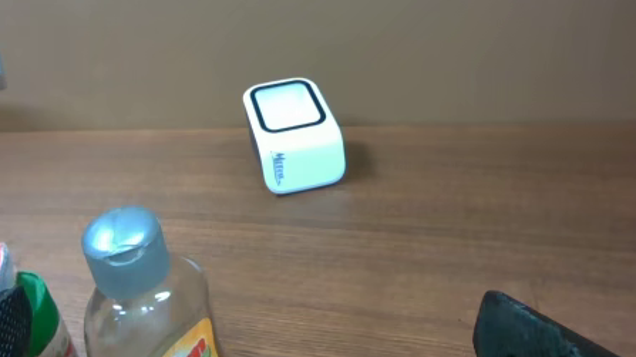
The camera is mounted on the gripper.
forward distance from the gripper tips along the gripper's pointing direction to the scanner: 14.8 inches.
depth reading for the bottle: 7.2 inches.
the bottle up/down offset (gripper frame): 2.7 inches down.
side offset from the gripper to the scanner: 1.7 inches right.
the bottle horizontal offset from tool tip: 1.6 inches left.
